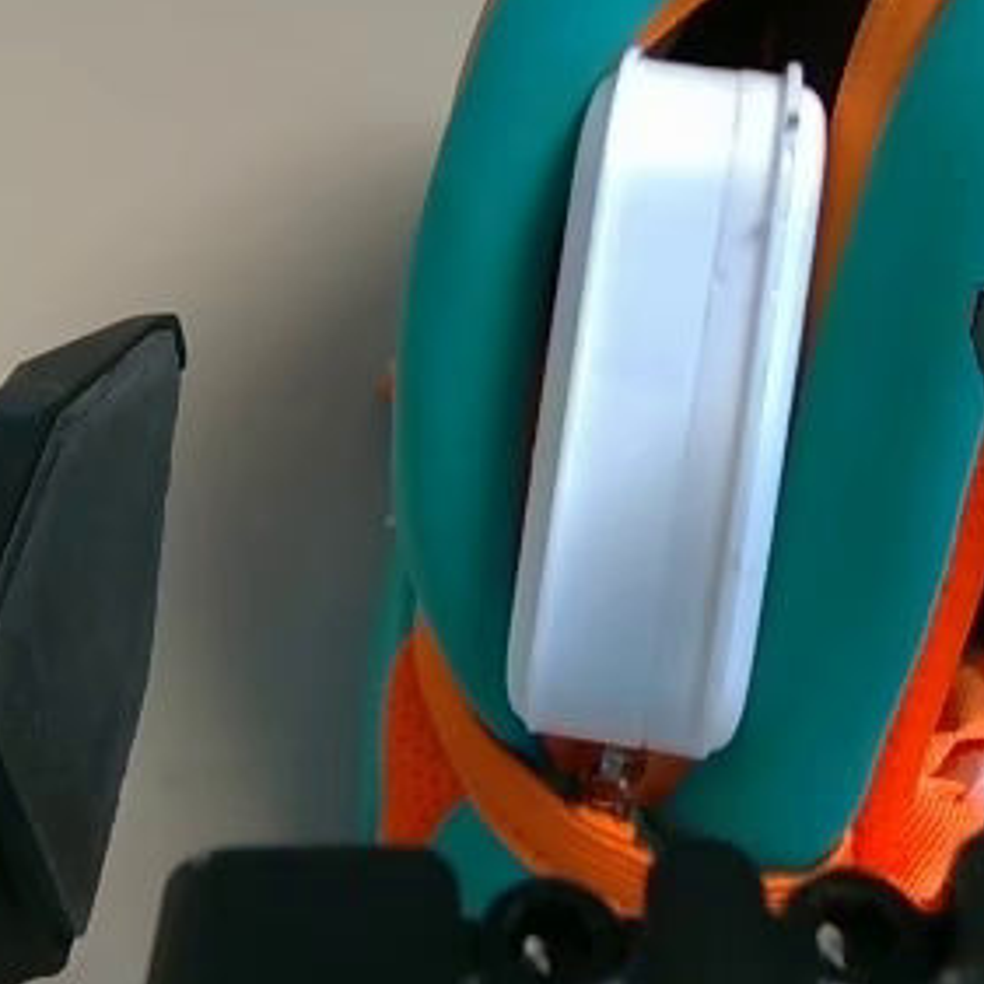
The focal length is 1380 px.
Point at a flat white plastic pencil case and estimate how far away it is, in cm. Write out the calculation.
Position in the image: (660, 397)
Opposite edges: (544, 394), (787, 428)
Size in pixels = √((787 - 544)² + (428 - 394)²) = 245 px
Physical size ≈ 2.9 cm
Depth = focal length × physical size / size in pixels = 1380 × 2.9 / 245 = 16.3 cm
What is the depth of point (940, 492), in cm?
16.6
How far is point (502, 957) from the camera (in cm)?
6.2
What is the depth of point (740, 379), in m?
0.16
